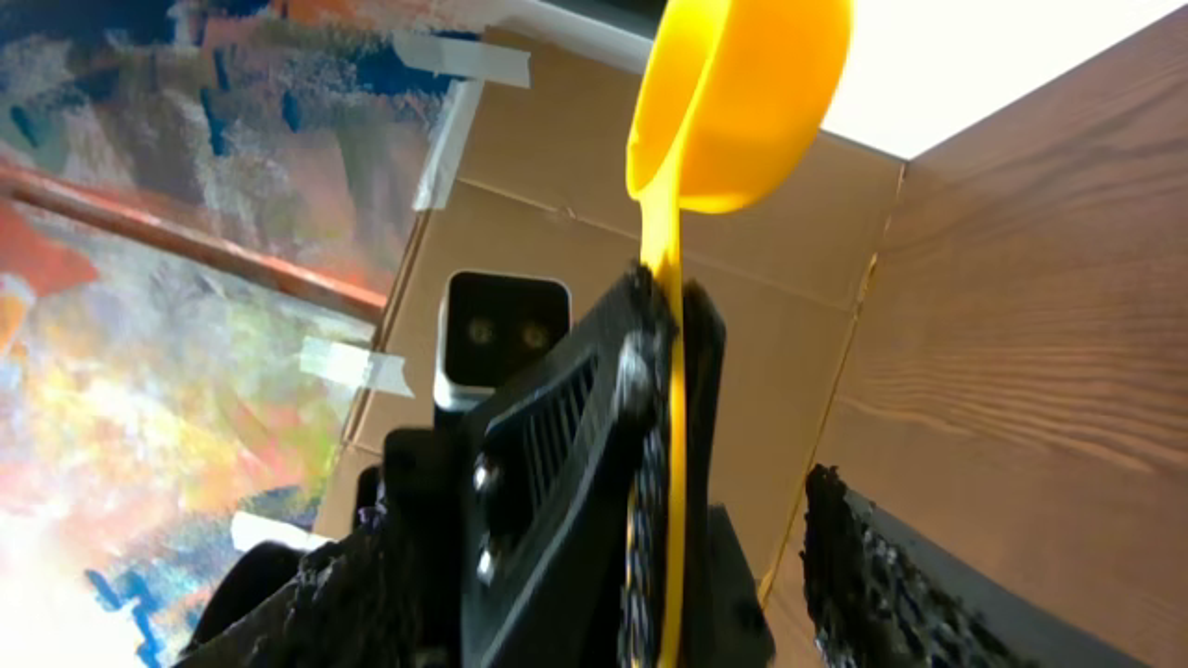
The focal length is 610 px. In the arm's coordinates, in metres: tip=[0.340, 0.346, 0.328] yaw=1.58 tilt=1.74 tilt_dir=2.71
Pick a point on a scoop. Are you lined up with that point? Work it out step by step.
Scoop: pixel (748, 54)
Where the gripper would land if lowered straight down: (587, 552)
Offset right in the image ≈ 0.082 m
Offset up in the image ≈ -0.004 m
Image right, in the arm's axes = (cos(yaw), sin(yaw)) = (cos(1.58), sin(1.58)) = (-0.009, 1.000)
Image up, in the arm's axes = (-sin(yaw), cos(yaw)) = (-1.000, -0.009)
Move = offset right × image right + offset up × image up = 0.082 × (-0.009, 1.000) + (-0.004) × (-1.000, -0.009) = (0.003, 0.082) m
New position = tip + move = (0.340, 0.346) + (0.003, 0.082) = (0.343, 0.428) m
Distance to move = √(0.003² + 0.082²) = 0.082 m
Lined up (within 0.02 m)? 0.082 ≥ 0.02, so no
